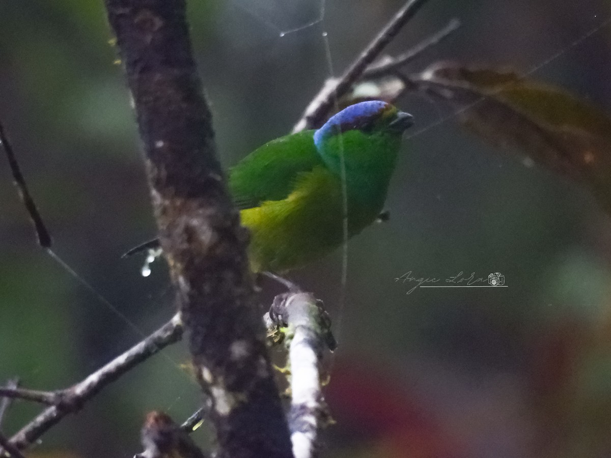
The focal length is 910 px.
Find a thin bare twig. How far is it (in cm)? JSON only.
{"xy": [98, 381], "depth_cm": 26.7}
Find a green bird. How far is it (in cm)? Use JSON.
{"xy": [316, 186], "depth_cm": 30.5}
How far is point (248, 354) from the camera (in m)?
0.19
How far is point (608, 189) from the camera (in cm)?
28.0
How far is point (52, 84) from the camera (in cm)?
29.3
